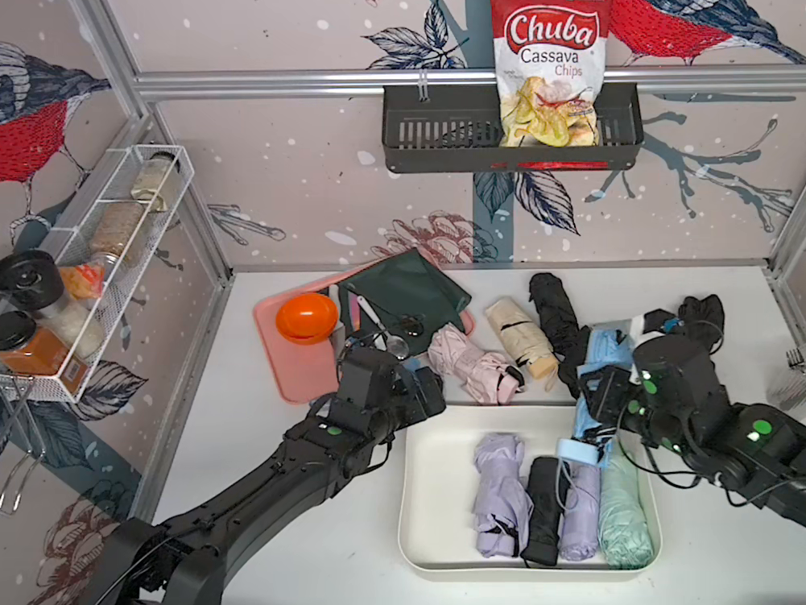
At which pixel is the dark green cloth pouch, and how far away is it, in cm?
(407, 286), 119.6 cm
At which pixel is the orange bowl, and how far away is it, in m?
(307, 319), 1.091 m
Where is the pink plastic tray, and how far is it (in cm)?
(298, 370), 107.6 cm
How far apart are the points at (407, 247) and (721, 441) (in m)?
0.845
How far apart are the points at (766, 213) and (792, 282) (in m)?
0.173
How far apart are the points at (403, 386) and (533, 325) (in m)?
0.374
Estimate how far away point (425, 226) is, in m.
1.216
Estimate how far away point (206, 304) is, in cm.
123.1
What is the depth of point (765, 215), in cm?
121.6
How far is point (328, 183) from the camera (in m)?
1.136
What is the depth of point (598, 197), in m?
1.187
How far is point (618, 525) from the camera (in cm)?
81.0
